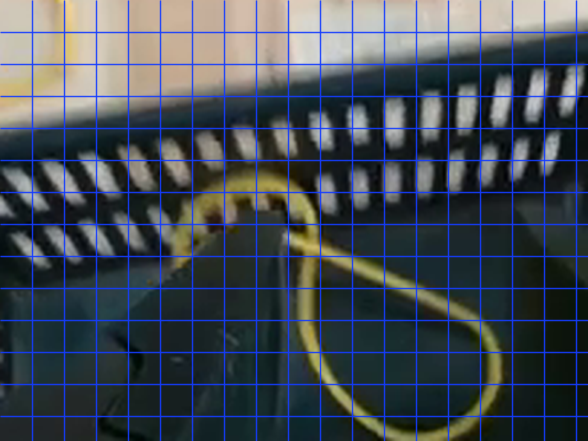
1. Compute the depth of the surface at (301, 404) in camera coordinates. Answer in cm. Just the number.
20.1
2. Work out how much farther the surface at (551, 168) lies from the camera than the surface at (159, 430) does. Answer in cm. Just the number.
13.7
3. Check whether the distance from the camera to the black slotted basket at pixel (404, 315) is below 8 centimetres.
no
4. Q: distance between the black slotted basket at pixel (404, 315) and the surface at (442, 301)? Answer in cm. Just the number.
0.9
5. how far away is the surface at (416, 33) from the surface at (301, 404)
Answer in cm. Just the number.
9.1
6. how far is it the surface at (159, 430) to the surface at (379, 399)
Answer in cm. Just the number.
14.2
